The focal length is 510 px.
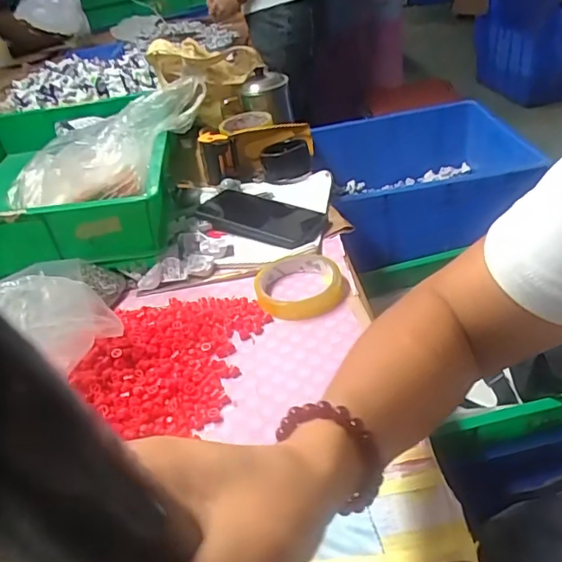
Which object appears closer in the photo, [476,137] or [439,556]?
[439,556]

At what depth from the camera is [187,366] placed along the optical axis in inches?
18.86

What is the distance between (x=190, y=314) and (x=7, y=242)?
243mm

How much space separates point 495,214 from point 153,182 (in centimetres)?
77.3

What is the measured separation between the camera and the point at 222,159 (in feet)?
2.654

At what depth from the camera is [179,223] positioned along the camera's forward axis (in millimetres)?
700

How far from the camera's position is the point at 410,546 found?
31.9 centimetres

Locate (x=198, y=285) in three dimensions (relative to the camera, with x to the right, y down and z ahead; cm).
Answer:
(-9.6, 0.6, 59.5)

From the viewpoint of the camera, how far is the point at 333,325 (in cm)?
49.9

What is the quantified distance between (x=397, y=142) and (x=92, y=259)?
105.7 centimetres

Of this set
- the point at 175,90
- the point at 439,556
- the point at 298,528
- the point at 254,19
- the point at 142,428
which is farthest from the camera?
the point at 254,19

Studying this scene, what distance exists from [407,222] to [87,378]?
2.594 feet

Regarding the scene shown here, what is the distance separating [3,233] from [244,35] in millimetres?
1976

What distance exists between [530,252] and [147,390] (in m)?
0.323

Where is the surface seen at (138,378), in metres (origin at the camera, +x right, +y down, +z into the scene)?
(-0.127, 0.087, 0.459)

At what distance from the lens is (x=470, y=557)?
12.22 inches

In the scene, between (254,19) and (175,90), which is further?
(254,19)

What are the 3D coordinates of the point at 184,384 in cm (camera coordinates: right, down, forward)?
(-8.5, 9.1, 45.3)

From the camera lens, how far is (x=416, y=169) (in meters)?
1.503

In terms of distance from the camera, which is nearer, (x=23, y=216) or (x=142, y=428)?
(x=142, y=428)

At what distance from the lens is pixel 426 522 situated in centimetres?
33.1

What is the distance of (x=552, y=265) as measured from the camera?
0.265m

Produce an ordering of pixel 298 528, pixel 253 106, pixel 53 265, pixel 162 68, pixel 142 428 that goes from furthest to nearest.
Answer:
1. pixel 162 68
2. pixel 253 106
3. pixel 53 265
4. pixel 142 428
5. pixel 298 528
